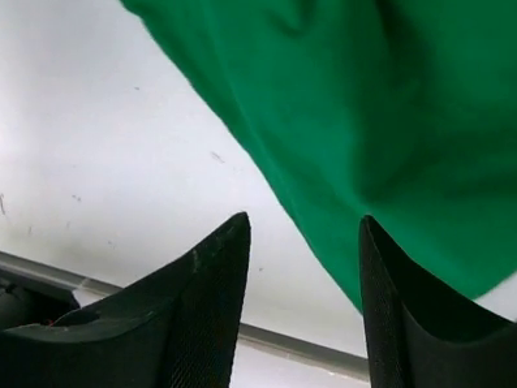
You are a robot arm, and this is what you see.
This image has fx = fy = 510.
The gap from the gripper tips to the cloth seen at [455, 47] is around 0.079 meters.
